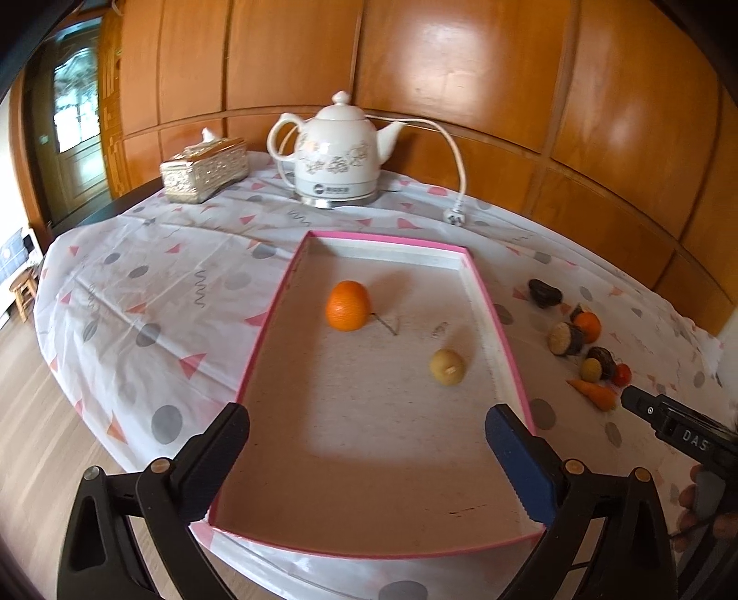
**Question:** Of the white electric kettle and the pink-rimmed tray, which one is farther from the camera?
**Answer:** the white electric kettle

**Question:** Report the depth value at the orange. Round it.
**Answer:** approx. 21 centimeters

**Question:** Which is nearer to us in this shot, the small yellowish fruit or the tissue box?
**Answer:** the small yellowish fruit

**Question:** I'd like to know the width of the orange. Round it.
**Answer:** approx. 4 centimeters

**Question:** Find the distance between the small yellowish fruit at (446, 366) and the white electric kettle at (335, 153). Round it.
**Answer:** approx. 35 centimeters

